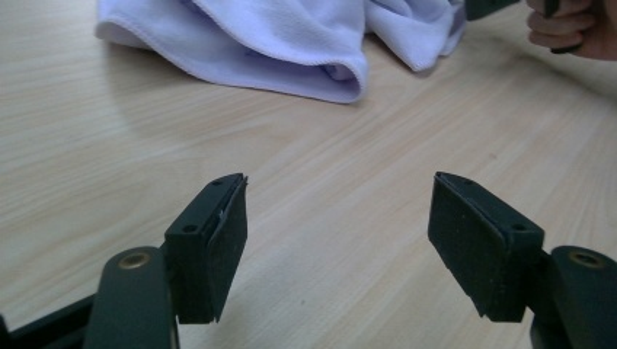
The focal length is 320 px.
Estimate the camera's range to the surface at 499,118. 258 mm.
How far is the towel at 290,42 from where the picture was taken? 214 mm.
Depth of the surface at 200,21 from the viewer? 212 mm.
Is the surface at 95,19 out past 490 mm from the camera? Nope.
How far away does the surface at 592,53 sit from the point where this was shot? 299 mm.
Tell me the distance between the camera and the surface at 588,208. 212 mm.
